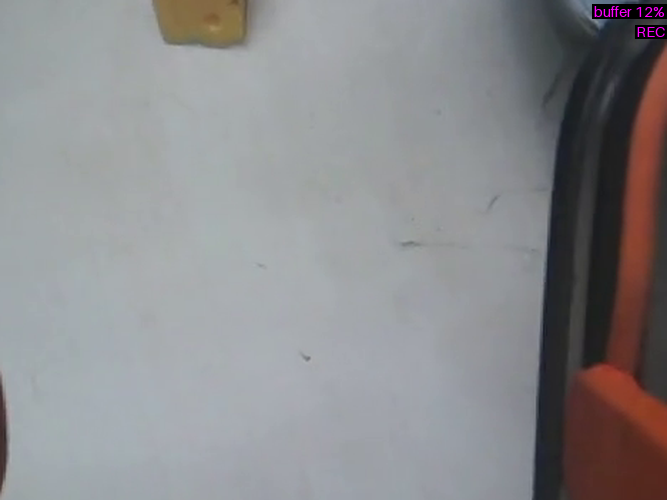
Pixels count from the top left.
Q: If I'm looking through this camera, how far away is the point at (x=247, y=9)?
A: 26.1 centimetres
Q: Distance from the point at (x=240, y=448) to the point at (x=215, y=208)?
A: 9.4 centimetres
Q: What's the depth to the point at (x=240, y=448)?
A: 27.5 centimetres
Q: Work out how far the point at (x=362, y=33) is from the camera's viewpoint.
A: 25.9 centimetres
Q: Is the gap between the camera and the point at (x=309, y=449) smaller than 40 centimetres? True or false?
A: true
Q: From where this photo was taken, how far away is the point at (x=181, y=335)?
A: 27.4 centimetres
